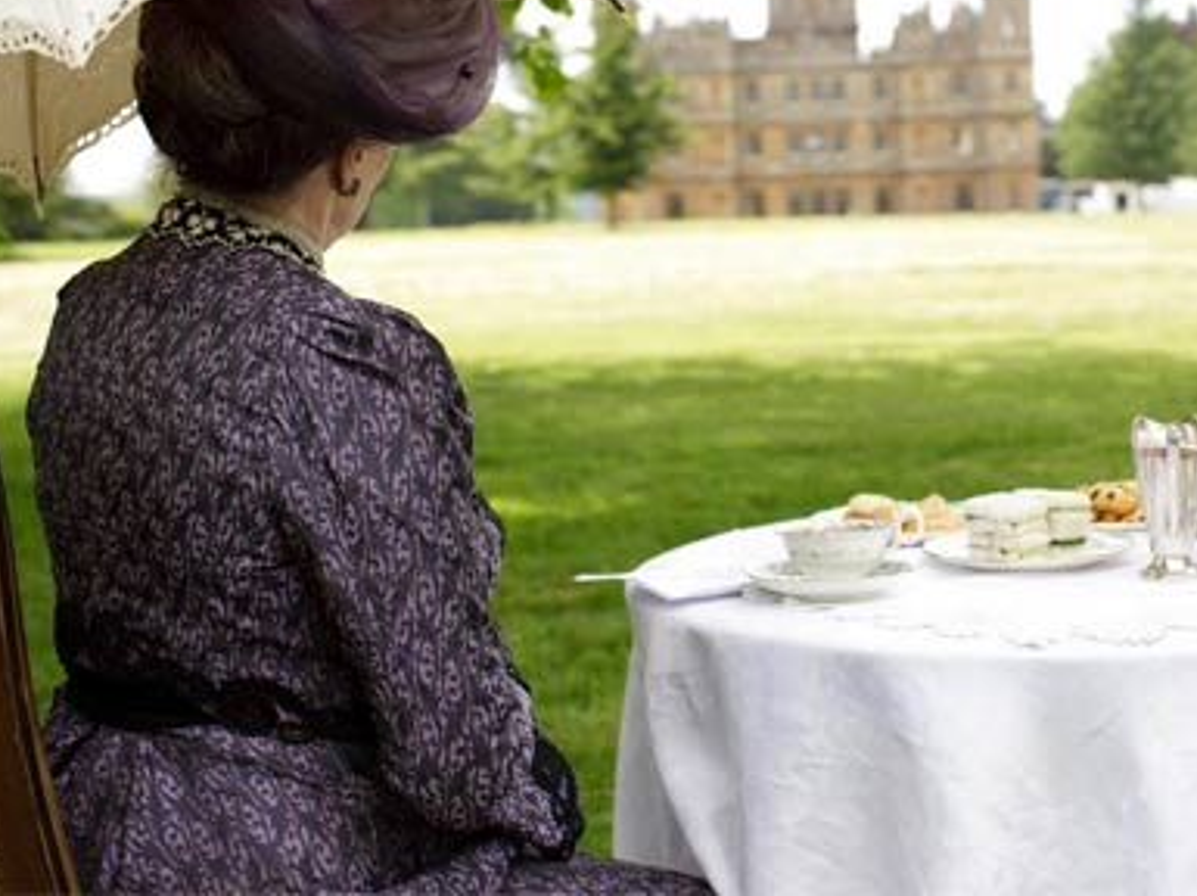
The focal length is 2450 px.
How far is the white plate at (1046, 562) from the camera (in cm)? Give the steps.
Edge pixels: (924, 553), (1130, 549)
Physical size: about 22.6 cm
Apparent size = sqrt((1130 - 924)^2 + (553 - 549)^2) = 206 px
Distance = focal length * physical size / apparent size = 2450 * 22.6 / 206 = 268.8 cm
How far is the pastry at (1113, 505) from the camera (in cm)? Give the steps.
Edge pixels: (1089, 501), (1141, 501)
Physical size: about 6.2 cm
Apparent size = 1141 - 1089 = 52 px
Distance = focal length * physical size / apparent size = 2450 * 6.2 / 52 = 292.1 cm
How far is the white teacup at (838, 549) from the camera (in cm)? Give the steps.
Edge pixels: (782, 547), (893, 544)
Physical size: about 11.6 cm
Apparent size = sqrt((893 - 782)^2 + (547 - 544)^2) = 111 px
Distance = focal length * physical size / apparent size = 2450 * 11.6 / 111 = 256.0 cm
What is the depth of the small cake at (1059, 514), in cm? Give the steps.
Edge pixels: (1031, 490), (1084, 543)
Physical size: about 8.3 cm
Apparent size = sqrt((1084 - 1031)^2 + (543 - 490)^2) = 75 px
Distance = focal length * physical size / apparent size = 2450 * 8.3 / 75 = 271.1 cm
